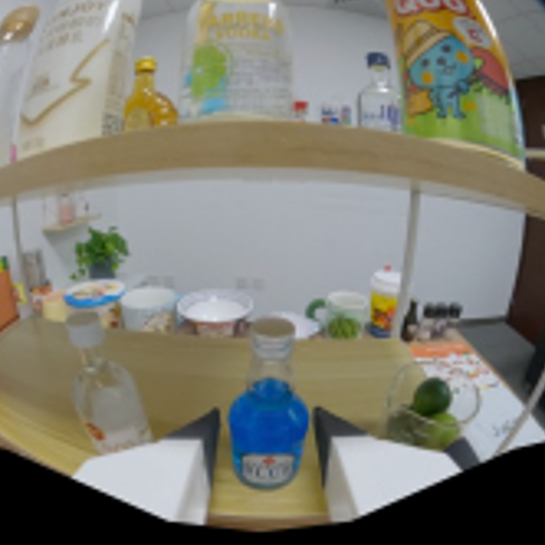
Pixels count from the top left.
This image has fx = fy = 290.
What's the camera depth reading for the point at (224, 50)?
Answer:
I'd estimate 6.4 centimeters.
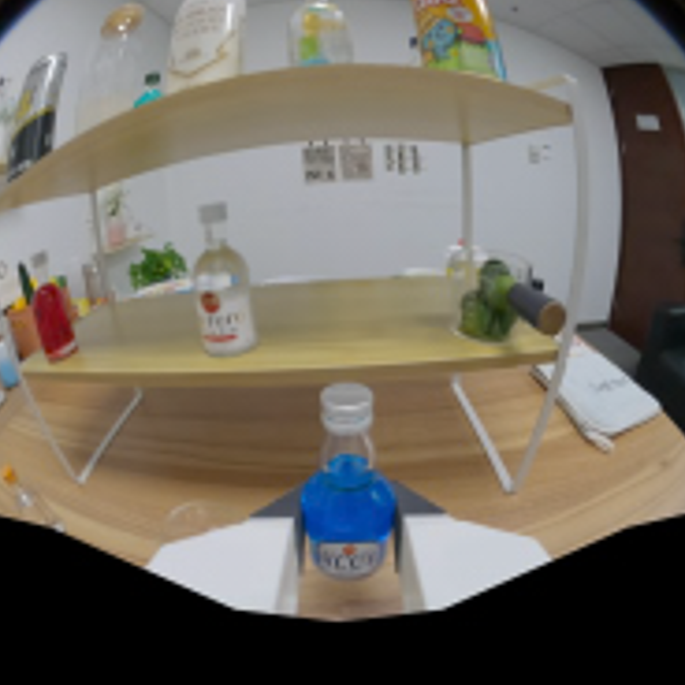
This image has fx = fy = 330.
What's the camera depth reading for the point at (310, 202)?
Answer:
I'd estimate 182.6 centimeters.
